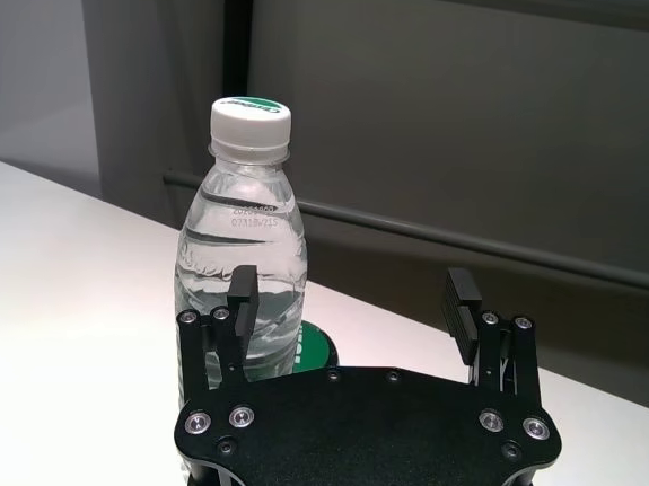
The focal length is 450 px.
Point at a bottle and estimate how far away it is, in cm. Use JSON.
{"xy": [243, 255], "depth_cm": 17.5}
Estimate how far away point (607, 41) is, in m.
0.651
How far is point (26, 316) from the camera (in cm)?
36.0
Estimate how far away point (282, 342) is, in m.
0.202
